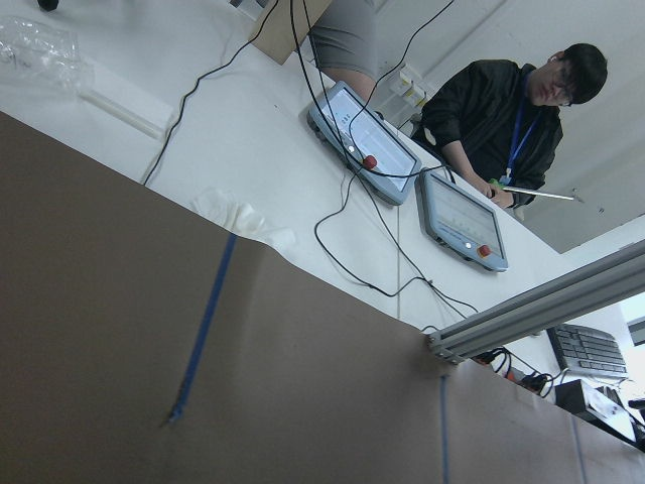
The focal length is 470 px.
- depth gap point (568, 343) vs point (462, 352): 56.0 cm.
- Euclidean point (576, 468)–point (266, 335): 68.8 cm.
- depth to point (245, 219): 77.2 cm.
- point (174, 120) camera range: 78.3 cm.
- point (576, 468) camera depth: 86.4 cm.
- closer: point (311, 95) or point (266, 335): Point (266, 335).
- 3D distance between point (568, 343) and point (245, 219): 101.6 cm.
- 3D distance between point (174, 120) and point (462, 352): 60.2 cm.
